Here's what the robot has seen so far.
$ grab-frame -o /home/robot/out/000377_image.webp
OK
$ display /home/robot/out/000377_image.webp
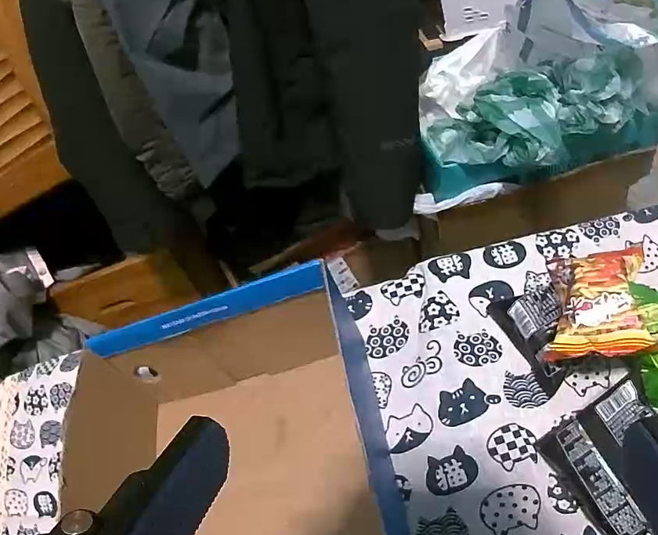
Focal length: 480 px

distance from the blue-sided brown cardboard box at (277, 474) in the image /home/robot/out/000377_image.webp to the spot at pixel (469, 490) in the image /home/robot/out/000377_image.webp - 6 inches.
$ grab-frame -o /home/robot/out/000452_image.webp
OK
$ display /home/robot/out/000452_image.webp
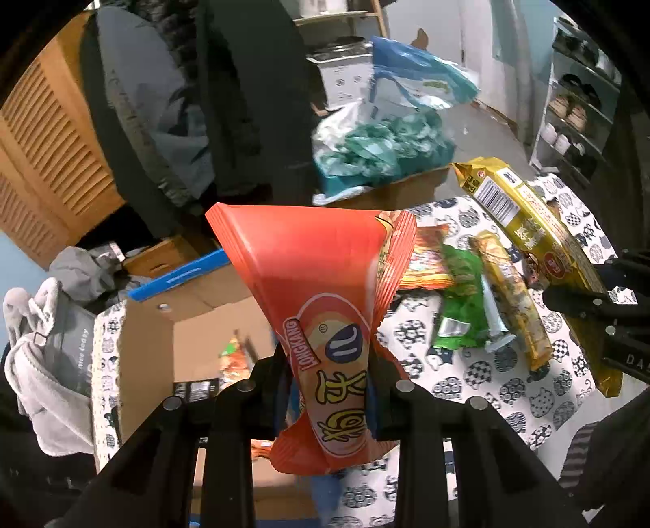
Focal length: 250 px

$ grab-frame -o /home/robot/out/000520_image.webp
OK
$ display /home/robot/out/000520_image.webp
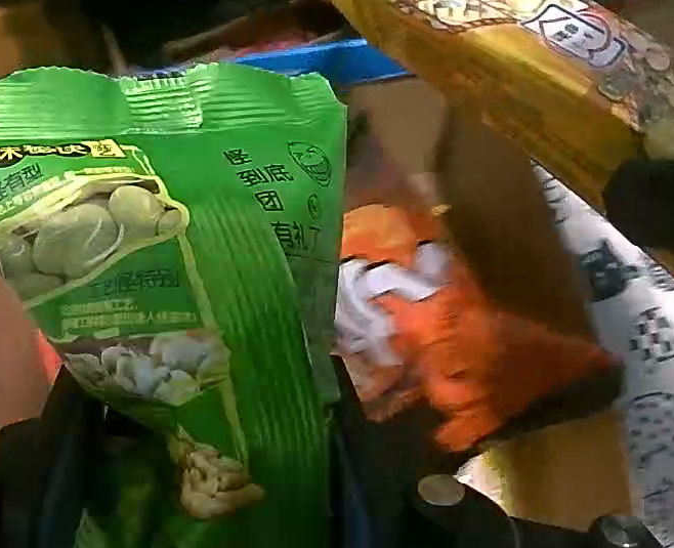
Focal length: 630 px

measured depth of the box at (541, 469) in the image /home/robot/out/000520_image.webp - 10 inches.
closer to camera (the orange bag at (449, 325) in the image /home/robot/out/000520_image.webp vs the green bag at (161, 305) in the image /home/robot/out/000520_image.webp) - The green bag.
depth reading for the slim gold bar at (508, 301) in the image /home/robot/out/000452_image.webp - 10 inches.
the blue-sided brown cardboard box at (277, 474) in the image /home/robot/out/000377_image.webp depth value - 14 inches.
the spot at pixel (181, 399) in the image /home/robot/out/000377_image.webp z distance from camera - 17 inches.
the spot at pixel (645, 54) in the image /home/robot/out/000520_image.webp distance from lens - 5 inches.
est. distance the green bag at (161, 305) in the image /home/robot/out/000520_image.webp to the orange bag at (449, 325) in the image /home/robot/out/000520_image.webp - 6 inches.
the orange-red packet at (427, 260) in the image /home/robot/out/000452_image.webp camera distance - 10 inches.
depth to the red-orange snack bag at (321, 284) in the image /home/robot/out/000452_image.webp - 3 inches.
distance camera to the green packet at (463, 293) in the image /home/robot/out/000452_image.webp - 10 inches.
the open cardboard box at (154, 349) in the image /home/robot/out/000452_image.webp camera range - 12 inches.
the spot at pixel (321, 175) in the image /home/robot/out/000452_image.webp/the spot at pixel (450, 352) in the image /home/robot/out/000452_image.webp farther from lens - The spot at pixel (321, 175) in the image /home/robot/out/000452_image.webp.
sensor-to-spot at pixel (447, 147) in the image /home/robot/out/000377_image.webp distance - 21 inches.
